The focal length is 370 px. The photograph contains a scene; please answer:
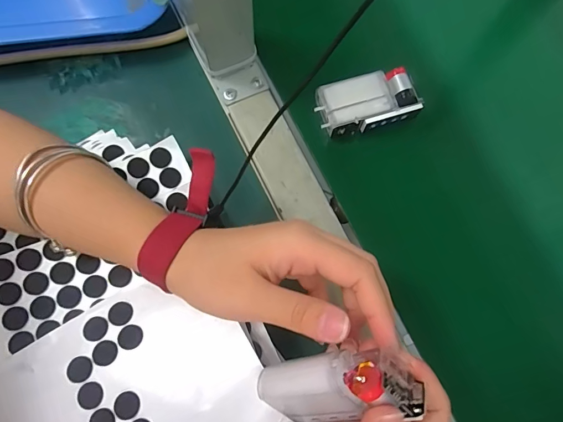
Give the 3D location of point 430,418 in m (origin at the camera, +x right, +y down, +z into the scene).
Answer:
(0.077, 0.106, 0.185)

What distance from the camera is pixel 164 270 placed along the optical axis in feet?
0.658

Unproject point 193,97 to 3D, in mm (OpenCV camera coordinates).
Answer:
(-71, -92, 306)

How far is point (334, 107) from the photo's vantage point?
291 millimetres

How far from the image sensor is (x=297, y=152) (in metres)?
0.301

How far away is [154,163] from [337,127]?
141 mm

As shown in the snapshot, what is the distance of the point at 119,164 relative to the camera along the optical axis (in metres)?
0.273

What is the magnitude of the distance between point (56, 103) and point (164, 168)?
111 mm

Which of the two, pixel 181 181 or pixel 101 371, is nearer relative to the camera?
pixel 101 371

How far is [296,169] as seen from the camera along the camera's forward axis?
0.297m

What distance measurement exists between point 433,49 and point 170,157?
59.7cm

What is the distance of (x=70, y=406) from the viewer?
0.736 ft

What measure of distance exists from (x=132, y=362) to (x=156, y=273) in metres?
0.068

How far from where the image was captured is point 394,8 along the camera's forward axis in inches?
25.58

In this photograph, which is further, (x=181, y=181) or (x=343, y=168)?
(x=343, y=168)

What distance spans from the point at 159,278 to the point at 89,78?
7.95 inches

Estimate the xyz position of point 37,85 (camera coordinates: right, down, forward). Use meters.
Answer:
(-0.192, -0.099, 0.307)

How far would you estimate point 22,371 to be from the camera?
0.770ft

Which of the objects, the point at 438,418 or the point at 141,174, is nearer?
the point at 438,418

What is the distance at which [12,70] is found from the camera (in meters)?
0.306

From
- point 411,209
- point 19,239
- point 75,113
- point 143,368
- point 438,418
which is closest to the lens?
point 438,418

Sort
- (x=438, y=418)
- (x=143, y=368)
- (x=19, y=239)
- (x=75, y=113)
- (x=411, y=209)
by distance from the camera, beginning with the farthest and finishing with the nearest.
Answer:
1. (x=411, y=209)
2. (x=75, y=113)
3. (x=19, y=239)
4. (x=143, y=368)
5. (x=438, y=418)

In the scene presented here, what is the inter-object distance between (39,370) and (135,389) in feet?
0.204
